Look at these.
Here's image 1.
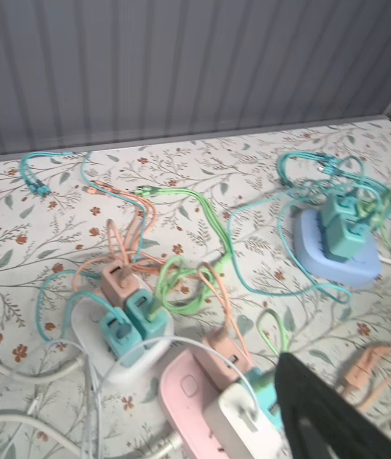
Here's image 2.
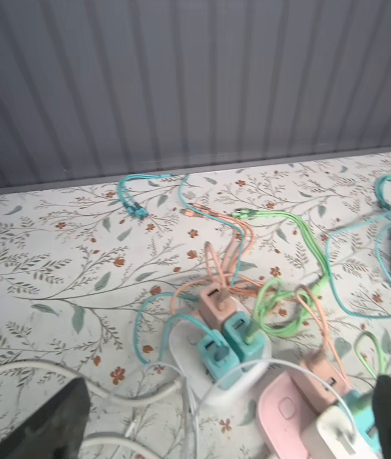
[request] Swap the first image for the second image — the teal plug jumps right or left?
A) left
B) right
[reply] B)
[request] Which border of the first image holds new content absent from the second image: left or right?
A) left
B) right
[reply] B)
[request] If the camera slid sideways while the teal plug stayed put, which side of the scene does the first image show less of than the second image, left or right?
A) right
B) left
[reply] B)
